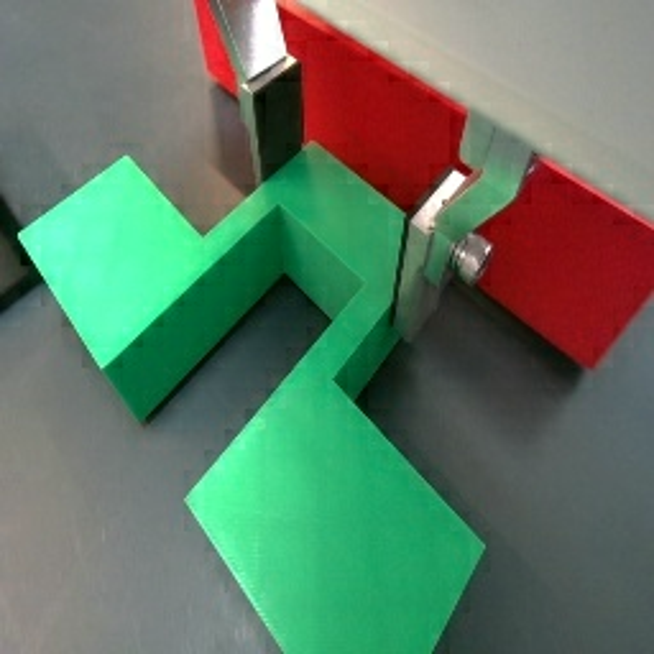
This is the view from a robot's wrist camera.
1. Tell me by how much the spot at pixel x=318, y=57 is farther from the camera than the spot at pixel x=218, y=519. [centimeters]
6.1
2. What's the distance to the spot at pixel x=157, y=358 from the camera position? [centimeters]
14.8
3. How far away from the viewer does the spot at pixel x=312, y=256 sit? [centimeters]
16.2
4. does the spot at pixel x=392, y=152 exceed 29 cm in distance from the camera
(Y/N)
N
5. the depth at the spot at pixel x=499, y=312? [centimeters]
16.4
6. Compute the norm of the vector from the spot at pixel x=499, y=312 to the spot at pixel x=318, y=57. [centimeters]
11.1
